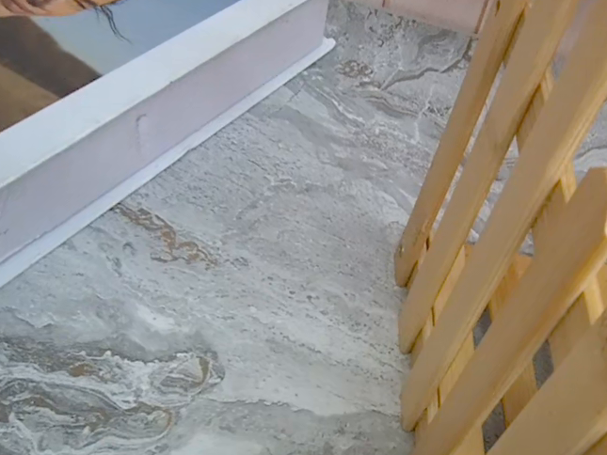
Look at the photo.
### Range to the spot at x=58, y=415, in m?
0.262 m.

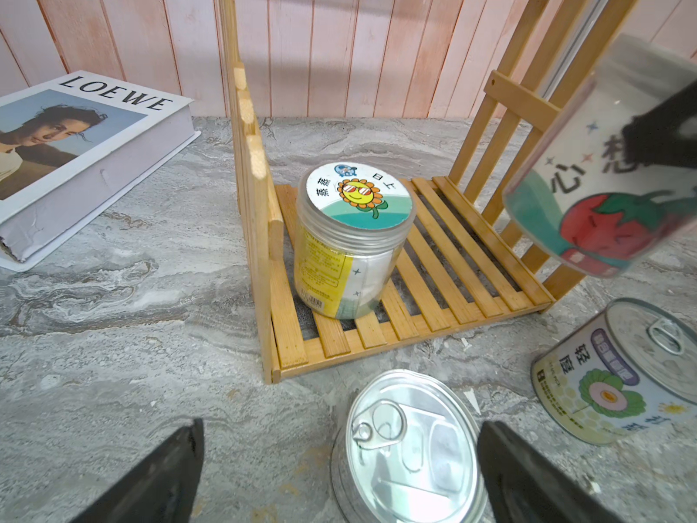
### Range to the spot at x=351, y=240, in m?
0.179 m.

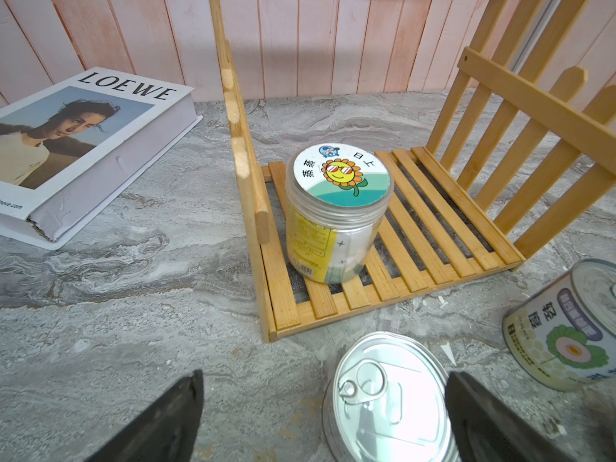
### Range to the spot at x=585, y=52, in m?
0.513 m.

